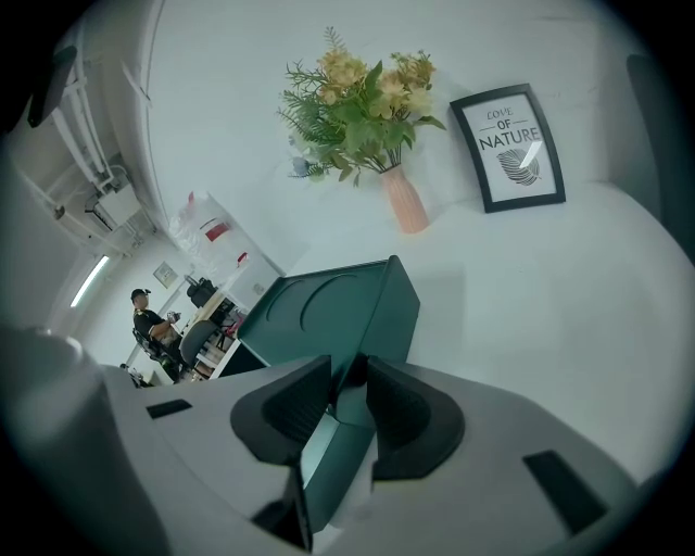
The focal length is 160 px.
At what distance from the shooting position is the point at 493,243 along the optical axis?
0.186 meters

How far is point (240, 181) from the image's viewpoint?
0.537 meters

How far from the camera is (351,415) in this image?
0.318ft

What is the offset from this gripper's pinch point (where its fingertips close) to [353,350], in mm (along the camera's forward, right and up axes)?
(1, 10, 2)

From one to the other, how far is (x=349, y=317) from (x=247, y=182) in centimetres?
68.0

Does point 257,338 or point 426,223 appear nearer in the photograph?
point 257,338

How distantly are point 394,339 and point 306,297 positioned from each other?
0.374 ft

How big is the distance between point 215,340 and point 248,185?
9.426 feet

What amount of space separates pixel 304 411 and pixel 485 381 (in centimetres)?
14.2

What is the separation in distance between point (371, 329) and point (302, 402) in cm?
6.7

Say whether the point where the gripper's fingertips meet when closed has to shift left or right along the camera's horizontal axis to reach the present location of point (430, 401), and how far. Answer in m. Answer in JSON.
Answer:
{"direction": "right", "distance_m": 0.040}

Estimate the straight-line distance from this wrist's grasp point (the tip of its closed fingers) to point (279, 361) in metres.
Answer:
0.078

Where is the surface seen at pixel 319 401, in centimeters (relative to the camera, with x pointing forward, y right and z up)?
(8.6, -1.8, -7.7)

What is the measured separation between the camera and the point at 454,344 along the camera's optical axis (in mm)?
138

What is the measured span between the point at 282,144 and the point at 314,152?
266 millimetres

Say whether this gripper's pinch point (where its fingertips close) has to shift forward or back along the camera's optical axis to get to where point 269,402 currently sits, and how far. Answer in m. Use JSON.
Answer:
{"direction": "back", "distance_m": 0.053}

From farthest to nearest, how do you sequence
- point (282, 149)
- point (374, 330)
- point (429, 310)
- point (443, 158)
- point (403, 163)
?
1. point (282, 149)
2. point (403, 163)
3. point (443, 158)
4. point (429, 310)
5. point (374, 330)

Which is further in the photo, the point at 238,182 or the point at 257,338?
the point at 238,182

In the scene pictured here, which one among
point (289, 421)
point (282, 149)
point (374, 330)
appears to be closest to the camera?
point (289, 421)

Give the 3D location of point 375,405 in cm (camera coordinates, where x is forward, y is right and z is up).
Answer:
(8.9, 1.7, -8.3)

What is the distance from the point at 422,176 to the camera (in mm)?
302

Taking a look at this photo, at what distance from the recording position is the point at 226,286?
2.621 feet

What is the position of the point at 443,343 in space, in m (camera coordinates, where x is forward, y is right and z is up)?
(0.145, 0.095, -0.068)

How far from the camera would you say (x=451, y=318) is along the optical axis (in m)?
0.158

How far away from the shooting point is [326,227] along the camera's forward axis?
535 mm

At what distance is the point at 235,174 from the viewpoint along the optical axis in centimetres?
51.6
